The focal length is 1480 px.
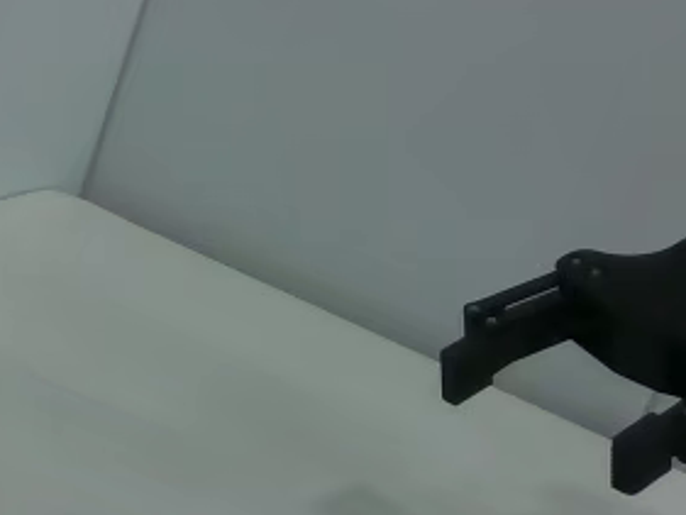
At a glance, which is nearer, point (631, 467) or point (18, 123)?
point (631, 467)

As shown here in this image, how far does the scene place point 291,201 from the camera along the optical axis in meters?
0.971

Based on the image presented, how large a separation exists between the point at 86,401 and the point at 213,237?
1.070 ft

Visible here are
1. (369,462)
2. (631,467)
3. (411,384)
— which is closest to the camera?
(631,467)

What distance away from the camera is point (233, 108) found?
97.5cm

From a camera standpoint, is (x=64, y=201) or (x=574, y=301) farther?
(x=64, y=201)

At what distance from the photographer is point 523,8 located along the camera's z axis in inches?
36.15

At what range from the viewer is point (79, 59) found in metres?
0.923

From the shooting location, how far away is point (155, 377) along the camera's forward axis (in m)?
0.734

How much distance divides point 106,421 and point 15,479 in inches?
3.54

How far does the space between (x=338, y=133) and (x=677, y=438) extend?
1.732 feet

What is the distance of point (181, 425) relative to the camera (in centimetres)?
68.9

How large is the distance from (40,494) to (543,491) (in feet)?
1.030

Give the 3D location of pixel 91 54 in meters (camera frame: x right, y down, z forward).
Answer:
(-0.159, -0.129, 0.939)

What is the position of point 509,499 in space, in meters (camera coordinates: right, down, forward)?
(0.083, 0.123, 0.762)

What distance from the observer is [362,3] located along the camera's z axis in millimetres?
944

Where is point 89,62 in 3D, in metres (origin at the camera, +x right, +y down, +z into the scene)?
(-0.160, -0.124, 0.940)

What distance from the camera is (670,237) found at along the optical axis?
91.2 centimetres

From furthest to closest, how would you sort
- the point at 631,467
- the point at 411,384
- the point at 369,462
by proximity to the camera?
the point at 411,384 → the point at 369,462 → the point at 631,467

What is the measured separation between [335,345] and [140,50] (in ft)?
0.822

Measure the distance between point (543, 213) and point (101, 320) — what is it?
29.6cm

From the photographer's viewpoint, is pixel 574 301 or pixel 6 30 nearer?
pixel 574 301

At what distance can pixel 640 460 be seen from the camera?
0.456m
